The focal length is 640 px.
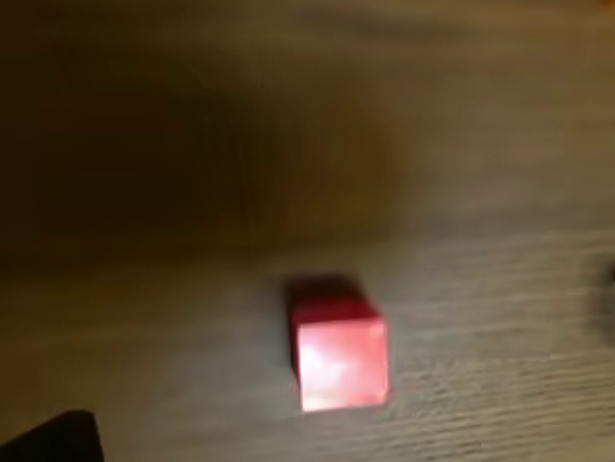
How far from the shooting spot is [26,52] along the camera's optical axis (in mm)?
192

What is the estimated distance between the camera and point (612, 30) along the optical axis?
19.9cm

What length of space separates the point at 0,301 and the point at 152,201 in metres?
0.052

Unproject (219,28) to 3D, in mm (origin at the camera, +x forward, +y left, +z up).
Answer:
(193, 25, 60)

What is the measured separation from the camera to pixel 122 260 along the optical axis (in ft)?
0.654

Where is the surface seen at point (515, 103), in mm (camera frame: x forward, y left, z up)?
(200, -68, 42)

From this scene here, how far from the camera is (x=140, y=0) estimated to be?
19.1cm

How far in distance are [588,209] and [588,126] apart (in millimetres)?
28

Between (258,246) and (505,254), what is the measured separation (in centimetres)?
8.0

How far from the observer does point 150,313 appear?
0.661 ft

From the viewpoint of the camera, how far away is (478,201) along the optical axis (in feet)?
0.665

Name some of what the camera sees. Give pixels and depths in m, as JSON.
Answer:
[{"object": "red cube", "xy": [340, 346], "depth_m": 0.181}]

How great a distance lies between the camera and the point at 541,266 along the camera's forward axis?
0.206 metres

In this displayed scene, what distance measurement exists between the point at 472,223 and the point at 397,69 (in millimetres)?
55

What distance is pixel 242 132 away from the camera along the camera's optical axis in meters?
0.197
